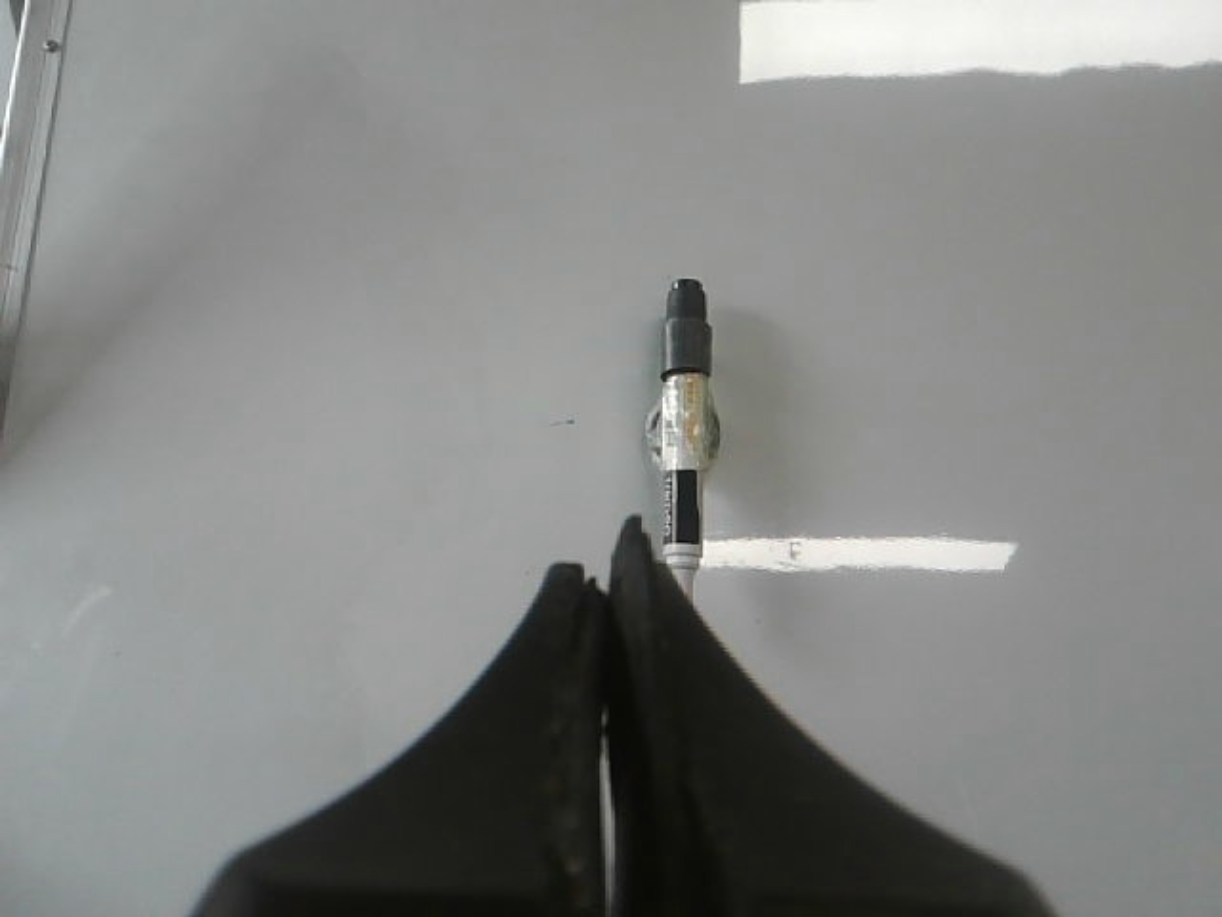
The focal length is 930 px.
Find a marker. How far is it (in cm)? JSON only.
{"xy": [686, 425], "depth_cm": 35.9}
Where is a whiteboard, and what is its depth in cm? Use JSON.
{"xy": [346, 346], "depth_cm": 39.7}
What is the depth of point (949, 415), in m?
0.384
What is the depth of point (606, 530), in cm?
37.6
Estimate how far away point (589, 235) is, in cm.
40.6
